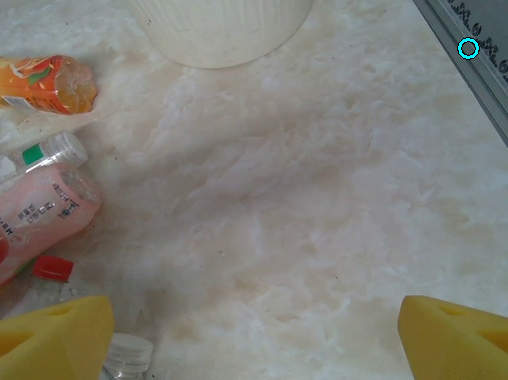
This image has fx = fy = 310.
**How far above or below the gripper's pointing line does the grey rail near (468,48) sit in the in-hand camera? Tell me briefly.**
6.9cm up relative to the gripper axis.

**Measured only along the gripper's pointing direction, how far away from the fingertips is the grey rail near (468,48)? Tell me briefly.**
Approximately 34.0cm.

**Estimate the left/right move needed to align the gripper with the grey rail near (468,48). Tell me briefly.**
Just about 25.8cm right.

